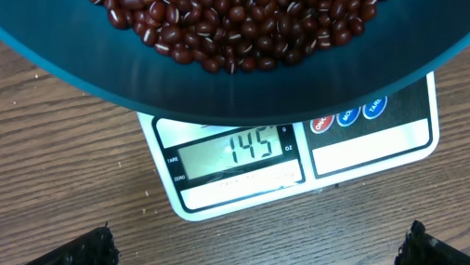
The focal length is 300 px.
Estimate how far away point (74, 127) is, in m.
0.169
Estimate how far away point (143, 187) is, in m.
0.176
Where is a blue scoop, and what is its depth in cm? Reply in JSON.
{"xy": [32, 6], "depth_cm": 8.1}
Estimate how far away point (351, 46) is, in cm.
11.8
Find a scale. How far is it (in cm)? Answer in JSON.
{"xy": [231, 167], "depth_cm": 16.1}
